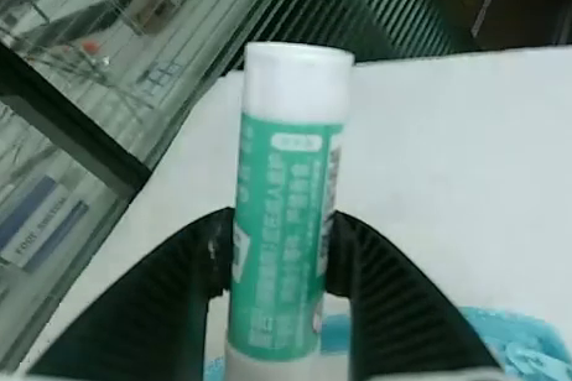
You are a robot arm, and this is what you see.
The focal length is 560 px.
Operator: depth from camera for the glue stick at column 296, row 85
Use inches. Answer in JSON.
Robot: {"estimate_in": 4.6}
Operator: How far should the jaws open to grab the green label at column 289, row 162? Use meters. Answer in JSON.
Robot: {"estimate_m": 0.022}
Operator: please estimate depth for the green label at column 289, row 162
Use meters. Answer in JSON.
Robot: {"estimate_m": 0.121}
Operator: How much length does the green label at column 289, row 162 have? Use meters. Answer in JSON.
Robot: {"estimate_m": 0.056}
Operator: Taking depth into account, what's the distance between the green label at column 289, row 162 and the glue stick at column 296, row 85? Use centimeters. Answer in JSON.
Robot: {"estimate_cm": 1.7}
